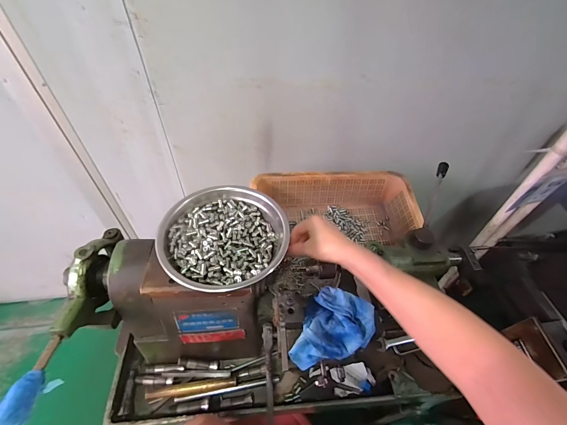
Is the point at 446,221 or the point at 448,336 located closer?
the point at 448,336

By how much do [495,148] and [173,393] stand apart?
3.942ft

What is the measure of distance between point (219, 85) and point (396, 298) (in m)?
0.604

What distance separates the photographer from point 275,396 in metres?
0.575

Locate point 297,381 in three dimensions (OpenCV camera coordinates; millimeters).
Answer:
(29, 340, 593)

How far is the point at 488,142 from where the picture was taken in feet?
3.334

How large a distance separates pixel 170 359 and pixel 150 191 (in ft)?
1.735

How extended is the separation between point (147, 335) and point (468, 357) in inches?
19.52

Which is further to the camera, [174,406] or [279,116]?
[279,116]

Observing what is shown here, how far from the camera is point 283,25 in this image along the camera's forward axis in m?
0.620

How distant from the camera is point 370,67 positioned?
71.3 centimetres

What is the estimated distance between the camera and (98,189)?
91.0 cm

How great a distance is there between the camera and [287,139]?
82.2cm

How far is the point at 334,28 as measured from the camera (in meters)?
0.663

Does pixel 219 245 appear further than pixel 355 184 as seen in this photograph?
No

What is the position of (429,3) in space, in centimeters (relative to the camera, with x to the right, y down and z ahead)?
(33.4, -47.8, 66.2)

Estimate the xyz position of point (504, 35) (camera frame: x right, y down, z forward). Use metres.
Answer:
(0.654, -0.521, 0.844)

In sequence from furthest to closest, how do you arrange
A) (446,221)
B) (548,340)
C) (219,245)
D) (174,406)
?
(446,221)
(548,340)
(174,406)
(219,245)

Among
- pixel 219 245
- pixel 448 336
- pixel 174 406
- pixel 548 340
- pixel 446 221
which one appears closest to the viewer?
pixel 448 336

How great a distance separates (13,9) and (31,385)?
63.4cm

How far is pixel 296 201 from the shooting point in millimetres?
830

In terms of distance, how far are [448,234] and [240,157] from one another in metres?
0.985

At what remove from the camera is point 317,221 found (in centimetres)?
44.9
